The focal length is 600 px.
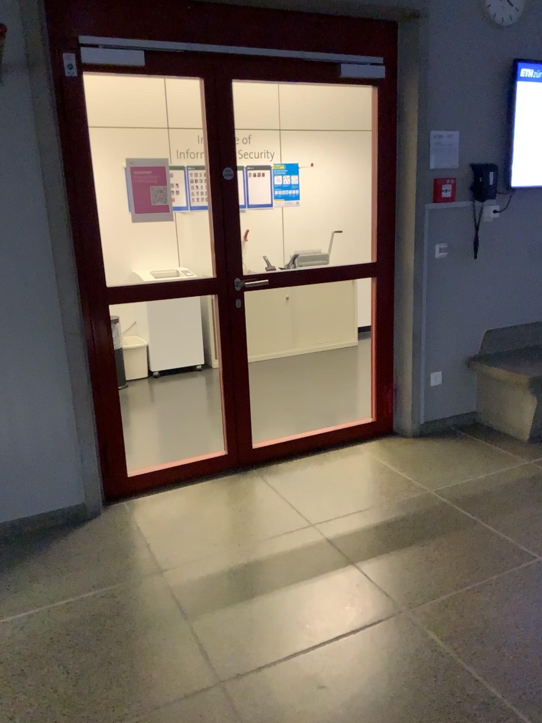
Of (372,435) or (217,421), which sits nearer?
(372,435)

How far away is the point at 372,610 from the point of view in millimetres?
2184

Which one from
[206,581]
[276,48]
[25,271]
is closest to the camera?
[206,581]

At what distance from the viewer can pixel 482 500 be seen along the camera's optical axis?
2932 millimetres

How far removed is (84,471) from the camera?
294cm

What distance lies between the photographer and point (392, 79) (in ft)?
10.9

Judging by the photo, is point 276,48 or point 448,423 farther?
point 448,423

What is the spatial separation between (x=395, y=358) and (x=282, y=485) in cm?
109

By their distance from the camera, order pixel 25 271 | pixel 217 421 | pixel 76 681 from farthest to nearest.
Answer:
pixel 217 421 > pixel 25 271 > pixel 76 681

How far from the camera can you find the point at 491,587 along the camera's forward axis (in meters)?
2.28

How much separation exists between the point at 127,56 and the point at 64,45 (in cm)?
27

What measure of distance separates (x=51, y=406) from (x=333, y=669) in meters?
1.68

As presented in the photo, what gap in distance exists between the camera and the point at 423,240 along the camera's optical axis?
3.54m

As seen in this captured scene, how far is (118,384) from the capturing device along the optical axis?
3.11 meters

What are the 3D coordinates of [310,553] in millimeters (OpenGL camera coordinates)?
(174, -855, -2559)

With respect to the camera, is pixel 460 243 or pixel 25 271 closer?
pixel 25 271

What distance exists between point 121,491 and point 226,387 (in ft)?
2.55

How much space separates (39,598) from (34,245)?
1.46 metres

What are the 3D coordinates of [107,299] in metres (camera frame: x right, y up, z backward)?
(-0.78, 0.26, -2.89)

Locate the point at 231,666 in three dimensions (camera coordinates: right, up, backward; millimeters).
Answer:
(-124, -1015, -1940)

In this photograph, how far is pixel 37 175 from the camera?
258cm

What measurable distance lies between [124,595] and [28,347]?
116 centimetres

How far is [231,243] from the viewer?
314 cm
